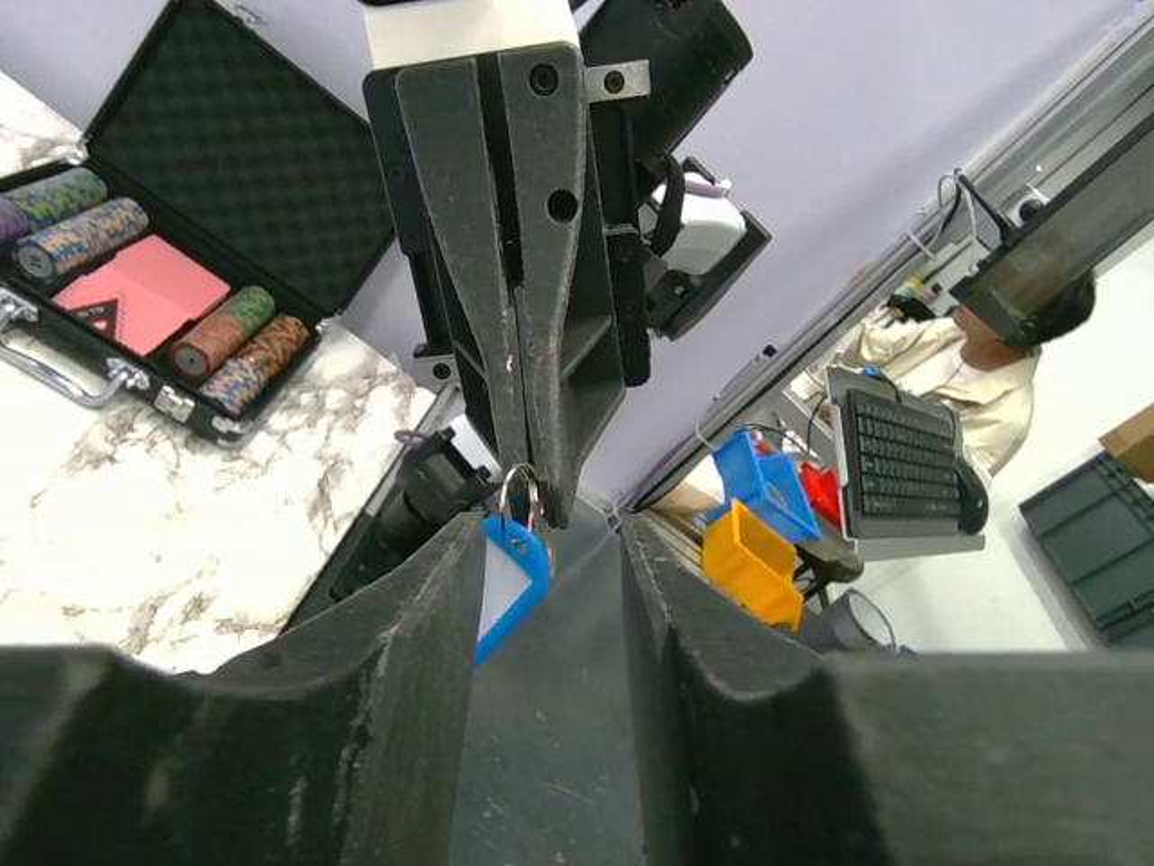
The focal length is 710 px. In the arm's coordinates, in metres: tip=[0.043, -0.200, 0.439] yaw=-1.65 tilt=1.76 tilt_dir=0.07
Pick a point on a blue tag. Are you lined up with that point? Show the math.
Blue tag: at (518, 558)
Going straight down, the gripper lands at: (531, 549)
Error right in the image ≈ -0.002 m
Error up in the image ≈ -0.002 m
Image right, in the arm's axes = (cos(yaw), sin(yaw)) = (cos(-1.65), sin(-1.65)) = (-0.079, -0.997)
Image up, in the arm's axes = (-sin(yaw), cos(yaw)) = (0.997, -0.079)
Move = error right · image right + error up · image up = -0.002 · (-0.079, -0.997) + (-0.002) · (0.997, -0.079) = (-0.002, 0.002) m
Target = tip + move = (0.043, -0.200) + (-0.002, 0.002) = (0.041, -0.198) m
Length of the move = √((-0.002)² + 0.002²) = 0.003 m
Lined up (within 0.02 m)? 0.003 < 0.02, so yes
